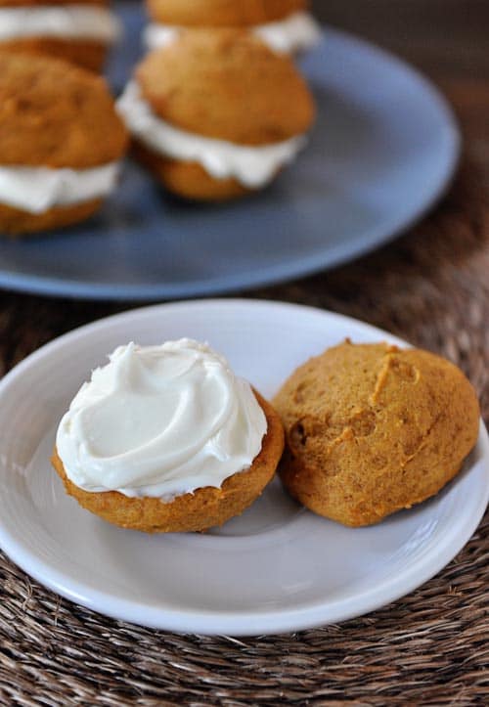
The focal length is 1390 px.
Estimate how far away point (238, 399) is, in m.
0.390
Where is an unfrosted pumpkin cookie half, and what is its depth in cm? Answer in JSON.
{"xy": [375, 429], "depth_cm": 39.9}
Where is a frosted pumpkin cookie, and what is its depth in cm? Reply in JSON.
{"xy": [166, 439], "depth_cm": 37.6}
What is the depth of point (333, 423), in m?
0.404
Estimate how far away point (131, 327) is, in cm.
45.7
